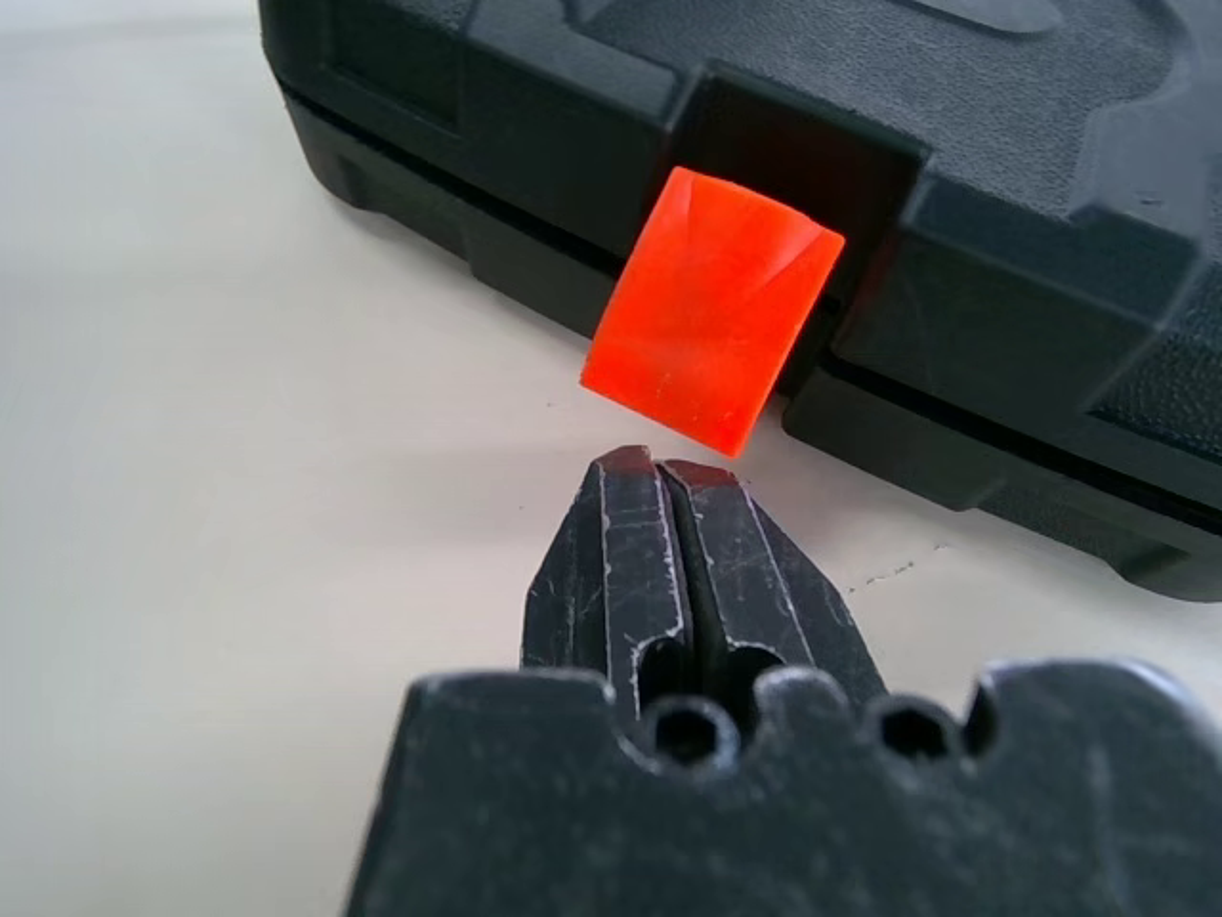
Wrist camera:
Measured across, the orange latch comes to 2.7 cm.
From the viewpoint of this photo, the orange latch is 10.6 cm away.
